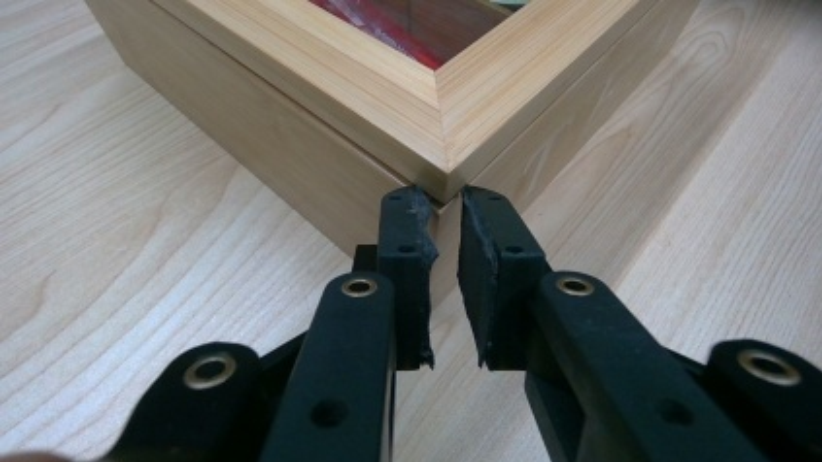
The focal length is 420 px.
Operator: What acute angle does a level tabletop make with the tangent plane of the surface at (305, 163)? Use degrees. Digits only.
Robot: 87
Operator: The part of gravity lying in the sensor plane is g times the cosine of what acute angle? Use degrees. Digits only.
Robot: 59
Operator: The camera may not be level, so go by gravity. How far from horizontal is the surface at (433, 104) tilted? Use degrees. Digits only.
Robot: 5
